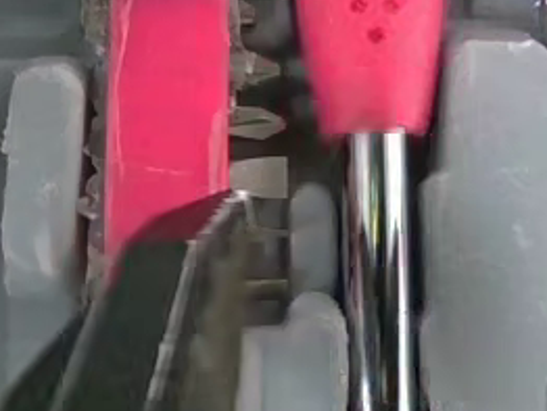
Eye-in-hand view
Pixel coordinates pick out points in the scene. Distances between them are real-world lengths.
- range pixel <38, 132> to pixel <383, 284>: 5.1 cm
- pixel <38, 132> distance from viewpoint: 11.3 cm
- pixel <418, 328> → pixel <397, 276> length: 0.8 cm
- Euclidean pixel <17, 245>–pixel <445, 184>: 5.9 cm
